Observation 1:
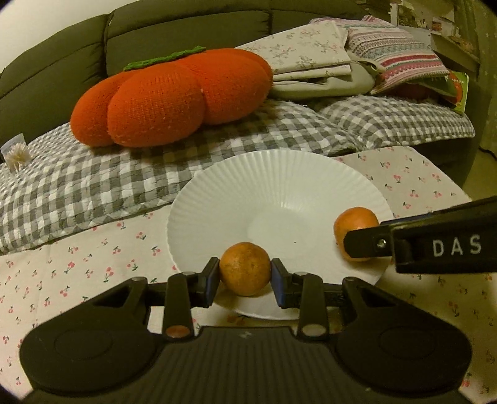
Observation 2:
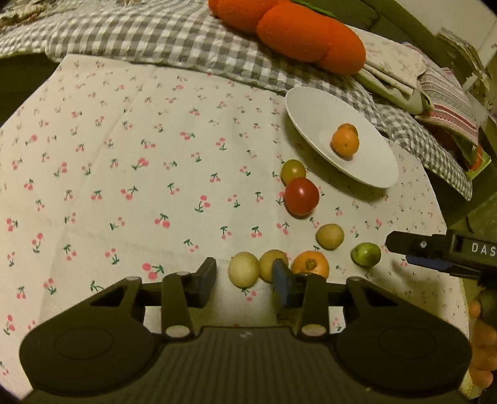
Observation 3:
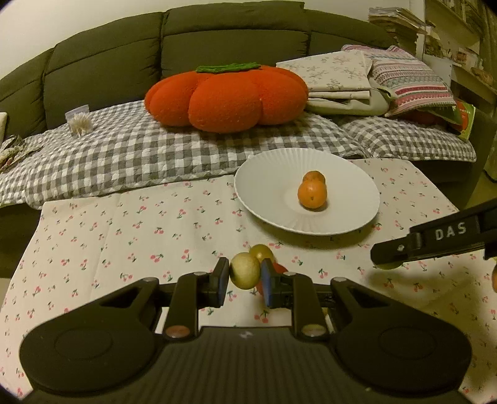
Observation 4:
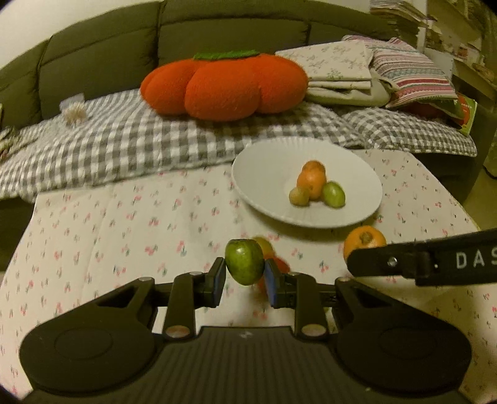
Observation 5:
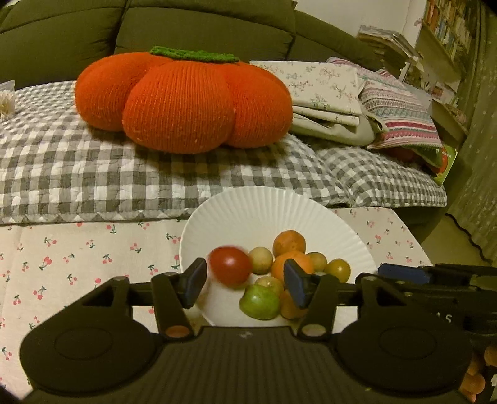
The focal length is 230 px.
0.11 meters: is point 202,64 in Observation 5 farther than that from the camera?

Yes.

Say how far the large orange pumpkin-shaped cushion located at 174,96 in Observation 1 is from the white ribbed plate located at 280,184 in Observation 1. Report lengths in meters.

0.163 meters.

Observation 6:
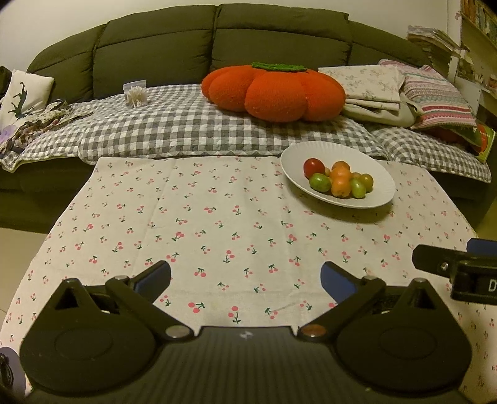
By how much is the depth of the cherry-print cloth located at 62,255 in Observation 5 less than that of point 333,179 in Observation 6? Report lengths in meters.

0.165 meters.

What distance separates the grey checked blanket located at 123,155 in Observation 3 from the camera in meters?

0.376 meters.

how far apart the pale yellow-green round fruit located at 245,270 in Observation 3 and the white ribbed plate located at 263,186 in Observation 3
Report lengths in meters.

0.215 meters.

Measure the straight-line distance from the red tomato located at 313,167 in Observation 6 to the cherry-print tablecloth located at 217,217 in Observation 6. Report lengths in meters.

0.179 meters.

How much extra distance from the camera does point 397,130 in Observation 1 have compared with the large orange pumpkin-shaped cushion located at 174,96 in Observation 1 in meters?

0.112 meters.

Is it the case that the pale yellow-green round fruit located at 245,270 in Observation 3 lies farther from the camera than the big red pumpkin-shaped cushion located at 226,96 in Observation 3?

No.

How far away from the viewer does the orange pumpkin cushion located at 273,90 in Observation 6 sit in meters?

0.418 meters.

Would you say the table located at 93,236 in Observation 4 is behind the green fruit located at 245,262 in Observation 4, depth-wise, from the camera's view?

Yes.

